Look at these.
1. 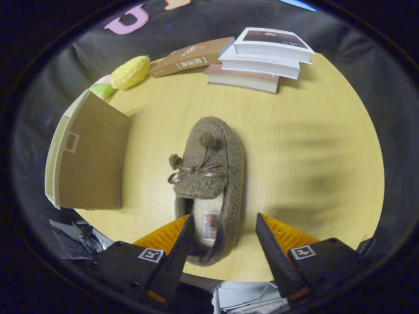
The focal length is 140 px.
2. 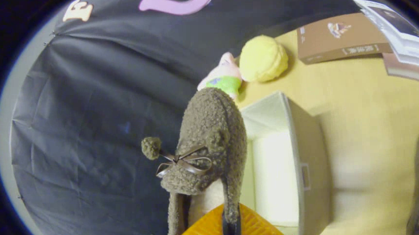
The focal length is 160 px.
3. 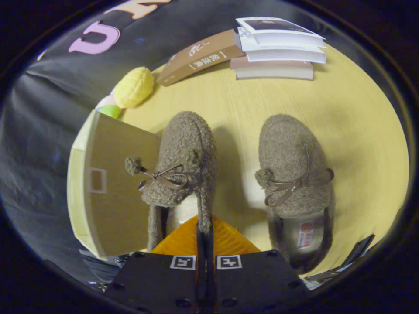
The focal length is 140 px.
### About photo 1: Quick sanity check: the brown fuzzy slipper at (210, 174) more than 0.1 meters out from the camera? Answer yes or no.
yes

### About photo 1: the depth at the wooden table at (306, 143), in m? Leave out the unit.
0.204

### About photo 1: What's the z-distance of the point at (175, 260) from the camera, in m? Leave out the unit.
0.070

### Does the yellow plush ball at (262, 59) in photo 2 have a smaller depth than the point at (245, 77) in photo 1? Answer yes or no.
no

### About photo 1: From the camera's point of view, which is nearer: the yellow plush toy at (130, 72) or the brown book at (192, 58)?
brown book

